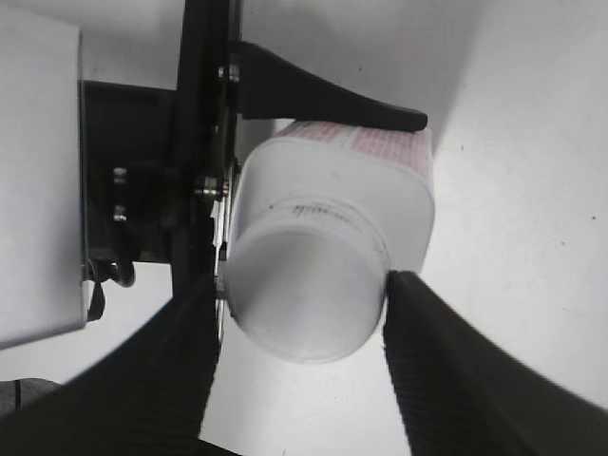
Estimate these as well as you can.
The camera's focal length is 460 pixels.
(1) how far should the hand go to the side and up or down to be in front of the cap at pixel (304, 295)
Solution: Move the gripper 0.1 centimetres right and 1.0 centimetres up.
